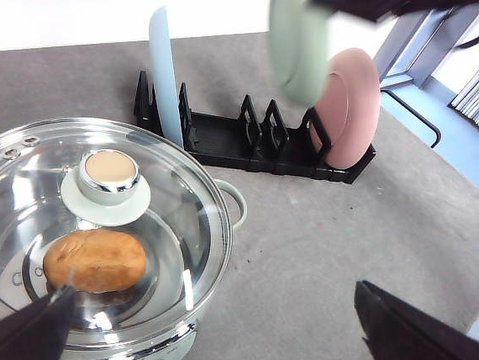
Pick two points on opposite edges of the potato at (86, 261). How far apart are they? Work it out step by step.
Real size ≈ 9.5 cm
Edges: (43, 261), (147, 261)
Size in pixels = 147 - 43 = 104 px
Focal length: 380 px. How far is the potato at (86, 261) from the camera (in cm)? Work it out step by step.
Depth = focal length * real size / size in pixels = 380 * 9.5 / 104 = 34.7 cm
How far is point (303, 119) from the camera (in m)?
0.728
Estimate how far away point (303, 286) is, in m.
0.528
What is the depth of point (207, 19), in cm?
91.7
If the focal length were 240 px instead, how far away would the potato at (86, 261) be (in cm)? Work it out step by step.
Depth = focal length * real size / size in pixels = 240 * 9.5 / 104 = 21.9 cm
